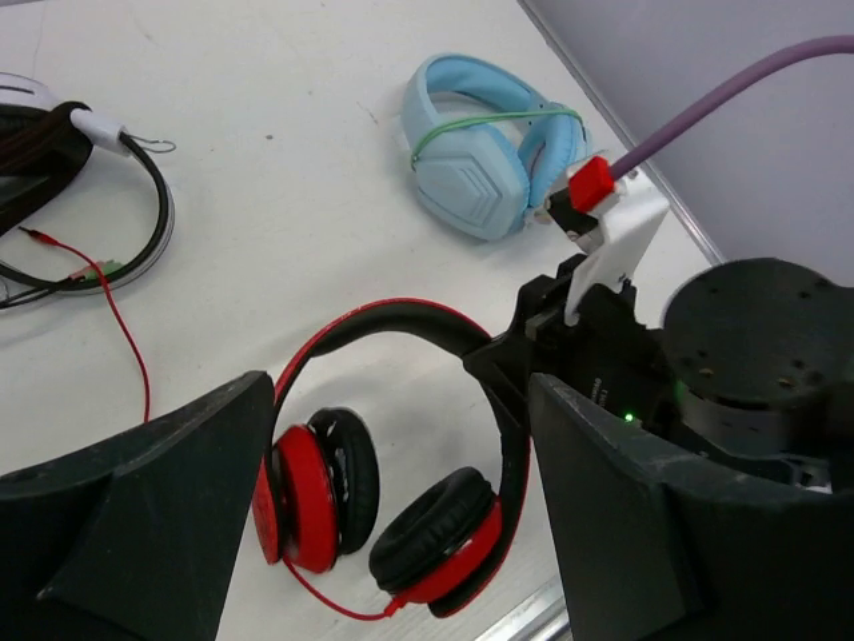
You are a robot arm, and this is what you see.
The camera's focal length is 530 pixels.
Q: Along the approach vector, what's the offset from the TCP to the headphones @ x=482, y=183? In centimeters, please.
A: 30.8 centimeters
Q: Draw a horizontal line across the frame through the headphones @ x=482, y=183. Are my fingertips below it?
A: yes
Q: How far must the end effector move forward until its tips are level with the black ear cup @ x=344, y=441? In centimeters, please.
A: 5.6 centimeters
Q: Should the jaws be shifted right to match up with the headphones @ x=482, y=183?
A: yes
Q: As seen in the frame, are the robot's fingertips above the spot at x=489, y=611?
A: yes
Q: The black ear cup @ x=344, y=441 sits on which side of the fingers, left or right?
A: left
